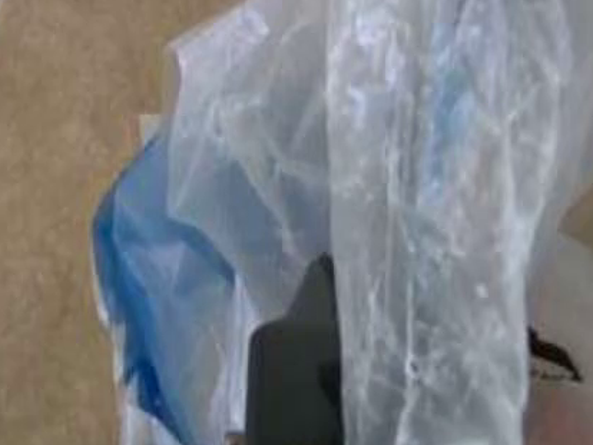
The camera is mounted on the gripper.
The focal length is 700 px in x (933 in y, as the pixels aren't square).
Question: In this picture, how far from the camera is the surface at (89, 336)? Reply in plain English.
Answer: In this image, the depth of the surface at (89, 336) is roughly 54.0 centimetres.

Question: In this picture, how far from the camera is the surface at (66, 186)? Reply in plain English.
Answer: In this image, the depth of the surface at (66, 186) is roughly 60.5 centimetres.

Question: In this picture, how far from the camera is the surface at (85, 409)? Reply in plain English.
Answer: In this image, the depth of the surface at (85, 409) is roughly 50.9 centimetres.

